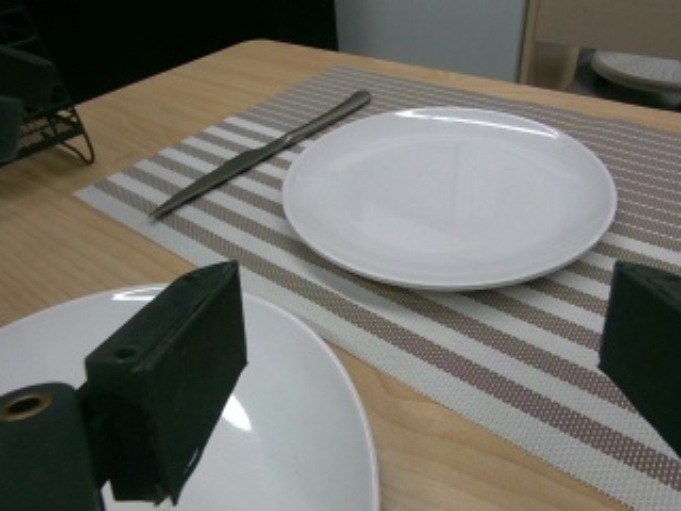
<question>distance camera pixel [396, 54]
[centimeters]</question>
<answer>Roughly 161 cm.</answer>
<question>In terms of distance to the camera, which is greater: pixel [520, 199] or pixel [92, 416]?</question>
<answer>Pixel [520, 199].</answer>
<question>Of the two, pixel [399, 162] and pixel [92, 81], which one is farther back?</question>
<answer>Pixel [92, 81].</answer>
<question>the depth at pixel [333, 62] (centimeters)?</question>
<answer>Roughly 52 cm.</answer>
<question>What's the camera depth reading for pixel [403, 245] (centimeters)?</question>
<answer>Roughly 26 cm.</answer>
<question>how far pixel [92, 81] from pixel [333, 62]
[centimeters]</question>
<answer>Roughly 83 cm.</answer>
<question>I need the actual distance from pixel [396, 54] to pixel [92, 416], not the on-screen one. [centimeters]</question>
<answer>Roughly 173 cm.</answer>
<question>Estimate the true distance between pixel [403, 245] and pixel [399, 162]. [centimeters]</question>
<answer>Roughly 9 cm.</answer>
